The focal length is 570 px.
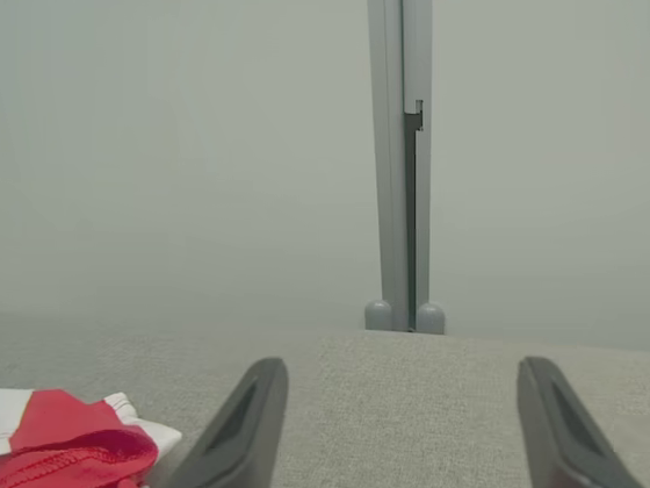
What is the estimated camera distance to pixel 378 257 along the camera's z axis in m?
0.78

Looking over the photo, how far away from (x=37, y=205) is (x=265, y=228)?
35.3 centimetres

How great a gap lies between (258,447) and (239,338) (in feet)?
1.26

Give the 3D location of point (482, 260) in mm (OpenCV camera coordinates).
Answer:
(204, 21, 731)

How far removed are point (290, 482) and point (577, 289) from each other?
1.784 feet

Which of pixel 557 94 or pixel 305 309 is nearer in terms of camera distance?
pixel 557 94

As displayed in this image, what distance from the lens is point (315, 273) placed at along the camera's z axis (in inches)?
31.90

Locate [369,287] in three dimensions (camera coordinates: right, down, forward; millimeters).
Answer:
(62, 61, 796)

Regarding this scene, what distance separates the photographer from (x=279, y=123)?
753 mm

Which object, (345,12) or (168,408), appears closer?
(168,408)

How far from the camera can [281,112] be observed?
747 mm

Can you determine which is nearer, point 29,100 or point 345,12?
point 345,12

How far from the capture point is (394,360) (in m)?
0.40

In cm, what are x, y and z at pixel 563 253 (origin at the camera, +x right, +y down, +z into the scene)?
(29.8, 1.1, 69.4)

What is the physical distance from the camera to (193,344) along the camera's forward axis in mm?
458

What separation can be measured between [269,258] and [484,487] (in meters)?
0.58

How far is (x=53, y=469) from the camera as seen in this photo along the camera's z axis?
22.7cm

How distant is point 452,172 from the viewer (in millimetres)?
707

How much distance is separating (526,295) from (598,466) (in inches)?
27.31

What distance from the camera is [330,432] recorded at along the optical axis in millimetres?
322

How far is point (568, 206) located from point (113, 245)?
25.33 inches

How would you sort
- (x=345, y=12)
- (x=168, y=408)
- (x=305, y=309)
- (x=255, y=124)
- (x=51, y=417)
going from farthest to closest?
(x=305, y=309) > (x=255, y=124) > (x=345, y=12) > (x=168, y=408) > (x=51, y=417)

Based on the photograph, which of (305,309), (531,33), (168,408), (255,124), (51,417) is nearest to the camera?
(51,417)
